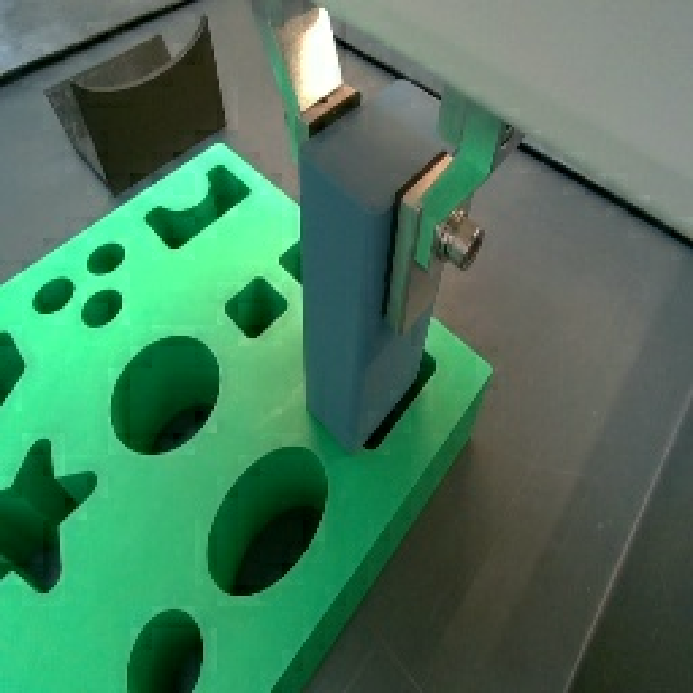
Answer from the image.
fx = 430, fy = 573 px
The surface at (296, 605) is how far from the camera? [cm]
15.8cm
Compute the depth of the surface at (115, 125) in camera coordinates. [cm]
34.1cm
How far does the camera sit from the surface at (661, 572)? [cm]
20.9cm
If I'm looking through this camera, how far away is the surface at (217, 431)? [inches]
7.6in
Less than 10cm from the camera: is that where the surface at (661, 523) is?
Nope
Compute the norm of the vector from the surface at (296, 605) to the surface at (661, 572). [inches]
7.2in
